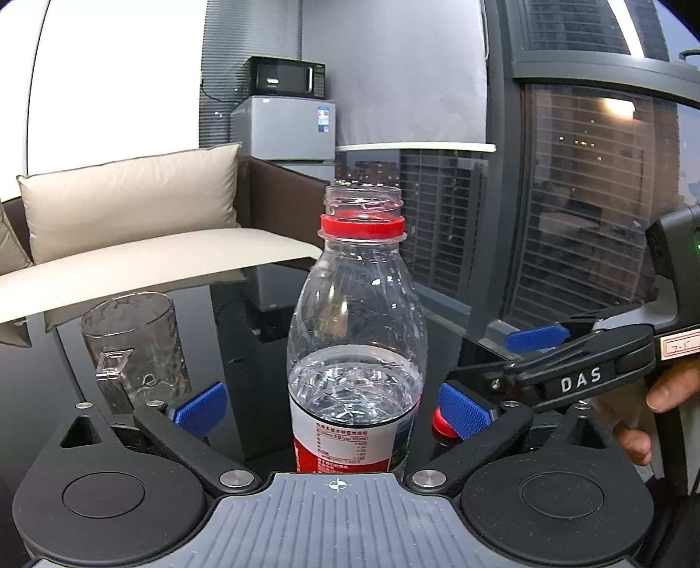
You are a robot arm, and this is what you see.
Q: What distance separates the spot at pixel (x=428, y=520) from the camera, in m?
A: 0.050 metres.
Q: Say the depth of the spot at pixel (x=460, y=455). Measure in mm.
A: 71 millimetres.
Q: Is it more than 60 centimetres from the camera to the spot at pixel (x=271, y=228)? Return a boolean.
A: True
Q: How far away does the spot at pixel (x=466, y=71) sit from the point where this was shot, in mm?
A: 942 millimetres.
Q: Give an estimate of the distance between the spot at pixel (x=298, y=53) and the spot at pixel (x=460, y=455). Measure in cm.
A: 254.1 centimetres.
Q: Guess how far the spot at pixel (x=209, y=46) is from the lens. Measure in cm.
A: 149.2 centimetres.
